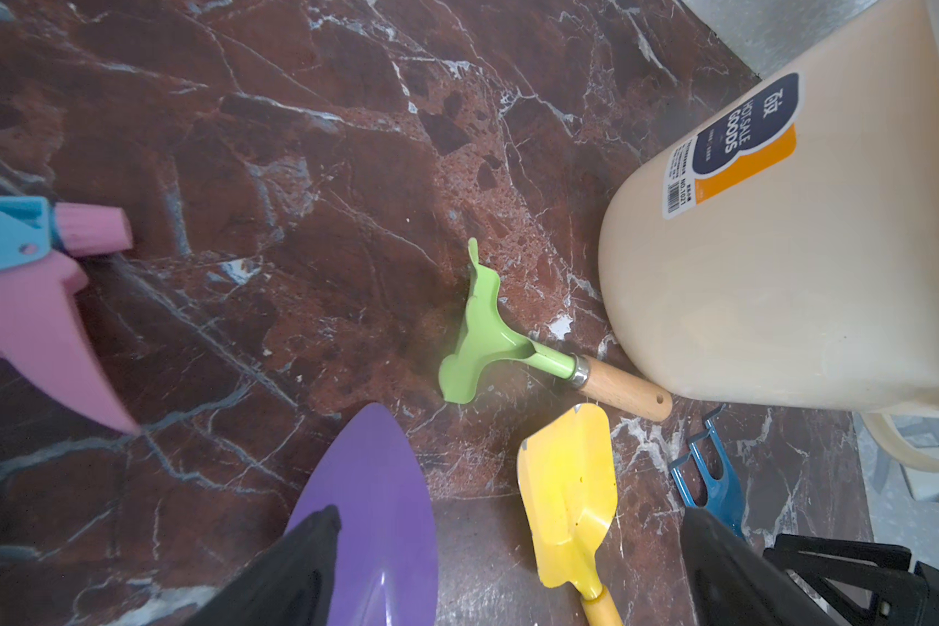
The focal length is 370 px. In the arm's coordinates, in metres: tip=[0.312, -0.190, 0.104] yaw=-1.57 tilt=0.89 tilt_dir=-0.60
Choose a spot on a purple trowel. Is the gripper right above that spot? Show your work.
Purple trowel: at (368, 478)
Spot straight below the gripper: (399, 481)
Offset right in the picture ≈ -0.014 m
Offset up in the picture ≈ 0.003 m
Picture right, in the arm's axes = (cos(yaw), sin(yaw)) = (cos(-1.57), sin(-1.57)) = (0.001, -1.000)
Picture up, in the arm's axes = (-sin(yaw), cos(yaw)) = (1.000, 0.001)
Move = offset right × picture right + offset up × picture up = -0.014 × (0.001, -1.000) + 0.003 × (1.000, 0.001) = (0.003, 0.014) m
Goal = tip + move = (0.312, -0.190) + (0.003, 0.014) = (0.315, -0.176) m
Distance to move = √(0.003² + 0.014²) = 0.014 m
Lined up (within 0.02 m)? 0.014 < 0.02, so yes
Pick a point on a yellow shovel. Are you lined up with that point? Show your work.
Yellow shovel: at (565, 468)
Spot straight below the gripper: (399, 481)
Offset right in the picture ≈ 0.098 m
Offset up in the picture ≈ -0.003 m
Picture right, in the arm's axes = (cos(yaw), sin(yaw)) = (cos(-1.57), sin(-1.57)) = (0.001, -1.000)
Picture up, in the arm's axes = (-sin(yaw), cos(yaw)) = (1.000, 0.001)
Move = offset right × picture right + offset up × picture up = 0.098 × (0.001, -1.000) + (-0.003) × (1.000, 0.001) = (-0.003, -0.098) m
Goal = tip + move = (0.312, -0.190) + (-0.003, -0.098) = (0.309, -0.288) m
Distance to move = √((-0.003)² + (-0.098)²) = 0.098 m
Lined up (within 0.02 m)? 0.098 ≥ 0.02, so no
